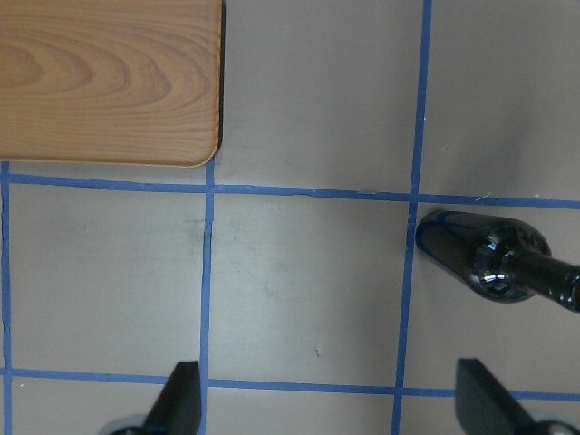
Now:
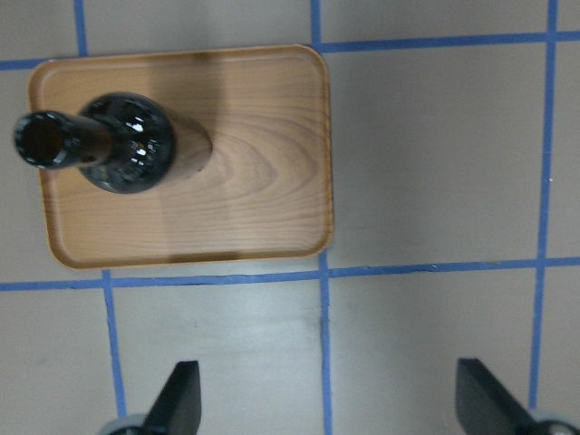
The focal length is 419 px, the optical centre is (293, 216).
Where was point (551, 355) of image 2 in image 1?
[421, 290]
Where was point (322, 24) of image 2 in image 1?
out of view
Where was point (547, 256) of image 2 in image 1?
[420, 191]
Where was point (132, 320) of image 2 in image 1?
[25, 216]
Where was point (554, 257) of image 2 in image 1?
[425, 193]
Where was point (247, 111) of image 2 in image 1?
[149, 27]
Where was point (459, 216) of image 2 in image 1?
[338, 144]
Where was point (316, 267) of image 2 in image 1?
[203, 182]
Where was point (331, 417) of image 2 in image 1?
[207, 332]
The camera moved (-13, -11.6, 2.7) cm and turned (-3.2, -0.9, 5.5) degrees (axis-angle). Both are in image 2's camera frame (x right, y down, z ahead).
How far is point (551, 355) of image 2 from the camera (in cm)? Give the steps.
Match in image 1: (421, 290)
Lens distortion: small
With the camera's turn undone = (421, 290) rotated by (3.2, 0.9, -5.5) degrees = (433, 254)
Shift in x = 433 - 551 = -118 px
Pixels from centre = 433 - 293 = 140 px
Depth = (focal length · move right - pixels from centre · move ahead) / shift = (419 · (-13) - 140 · 2.7) / (-118) = (-5447 - 378) / (-118) = -5825 / (-118) = 49.4 cm
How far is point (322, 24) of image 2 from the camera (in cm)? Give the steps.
Match in image 1: out of view, so can't triangulate
Depth by eye ≈ 42.9 cm
